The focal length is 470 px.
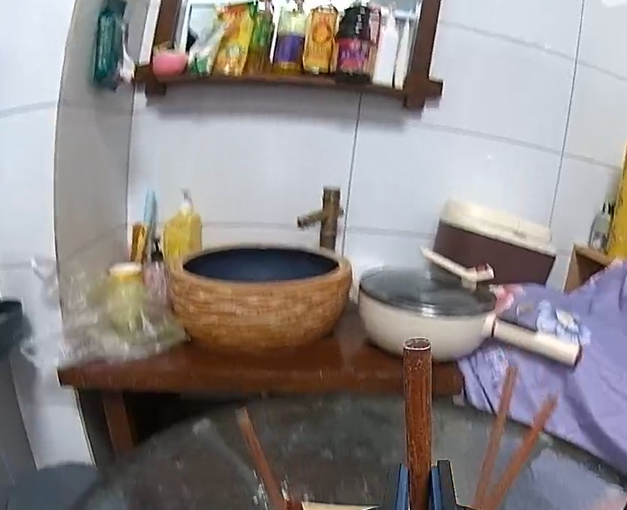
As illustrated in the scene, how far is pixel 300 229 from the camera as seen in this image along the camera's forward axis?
3.992ft

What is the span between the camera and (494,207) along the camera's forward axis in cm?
122.0

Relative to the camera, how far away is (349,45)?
1004 millimetres

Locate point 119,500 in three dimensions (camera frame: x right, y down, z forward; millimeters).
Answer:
(-250, 271, 471)

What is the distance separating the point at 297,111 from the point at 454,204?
455 mm

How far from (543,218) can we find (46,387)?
4.394 feet

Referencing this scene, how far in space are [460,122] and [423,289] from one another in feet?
1.74

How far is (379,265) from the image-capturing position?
124.5 centimetres

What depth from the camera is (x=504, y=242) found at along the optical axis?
98.5 centimetres

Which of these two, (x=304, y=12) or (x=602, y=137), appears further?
(x=602, y=137)

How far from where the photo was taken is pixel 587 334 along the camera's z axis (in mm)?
793

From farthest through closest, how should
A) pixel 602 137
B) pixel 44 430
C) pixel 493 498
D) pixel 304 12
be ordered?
pixel 602 137, pixel 304 12, pixel 44 430, pixel 493 498

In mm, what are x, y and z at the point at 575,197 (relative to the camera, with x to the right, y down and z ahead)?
(750, -198, 1216)

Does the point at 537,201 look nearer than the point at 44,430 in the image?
No

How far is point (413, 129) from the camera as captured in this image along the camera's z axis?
3.837 feet

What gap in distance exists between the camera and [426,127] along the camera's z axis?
116.9 cm

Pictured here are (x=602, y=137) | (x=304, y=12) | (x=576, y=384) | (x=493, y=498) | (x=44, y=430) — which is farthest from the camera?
(x=602, y=137)

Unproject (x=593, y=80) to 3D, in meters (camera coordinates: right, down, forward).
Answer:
(0.770, -0.564, 1.133)

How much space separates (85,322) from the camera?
814 millimetres

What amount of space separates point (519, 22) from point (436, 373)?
0.98m

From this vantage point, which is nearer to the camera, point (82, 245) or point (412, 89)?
point (82, 245)

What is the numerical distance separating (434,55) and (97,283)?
37.64 inches

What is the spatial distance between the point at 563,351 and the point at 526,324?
3.87 inches
